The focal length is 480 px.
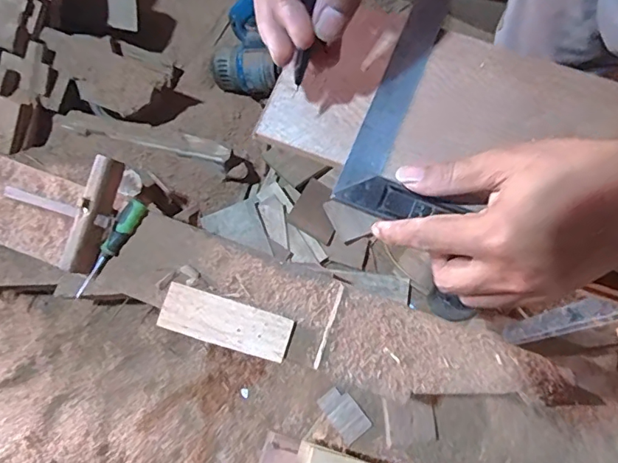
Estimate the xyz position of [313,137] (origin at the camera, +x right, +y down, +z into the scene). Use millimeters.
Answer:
(3, -67, 344)

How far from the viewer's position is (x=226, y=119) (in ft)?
3.789

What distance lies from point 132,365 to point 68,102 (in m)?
0.560

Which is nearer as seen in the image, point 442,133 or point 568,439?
point 442,133

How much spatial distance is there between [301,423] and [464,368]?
1.360 feet

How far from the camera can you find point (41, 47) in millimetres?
925

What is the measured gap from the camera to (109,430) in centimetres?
99.9

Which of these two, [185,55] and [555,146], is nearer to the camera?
[555,146]

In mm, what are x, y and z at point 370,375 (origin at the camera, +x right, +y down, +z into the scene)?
(95, 224, 751)

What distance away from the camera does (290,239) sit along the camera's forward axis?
1.081 m

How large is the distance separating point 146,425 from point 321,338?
1.610 feet

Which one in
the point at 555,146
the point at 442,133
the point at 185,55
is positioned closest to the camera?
the point at 555,146

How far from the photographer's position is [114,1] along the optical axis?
1002mm

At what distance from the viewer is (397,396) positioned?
740mm

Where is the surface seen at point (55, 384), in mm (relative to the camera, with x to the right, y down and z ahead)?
(-533, 322, 1018)

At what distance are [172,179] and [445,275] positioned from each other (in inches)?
32.84

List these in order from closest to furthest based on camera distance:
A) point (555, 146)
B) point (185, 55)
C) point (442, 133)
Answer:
point (555, 146), point (442, 133), point (185, 55)

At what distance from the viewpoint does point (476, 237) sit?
269 millimetres

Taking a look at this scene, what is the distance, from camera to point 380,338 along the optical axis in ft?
2.496

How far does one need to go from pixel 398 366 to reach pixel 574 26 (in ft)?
1.695

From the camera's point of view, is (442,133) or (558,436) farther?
(558,436)

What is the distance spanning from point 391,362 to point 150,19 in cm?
96.4

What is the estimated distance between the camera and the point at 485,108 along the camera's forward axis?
1.143 feet
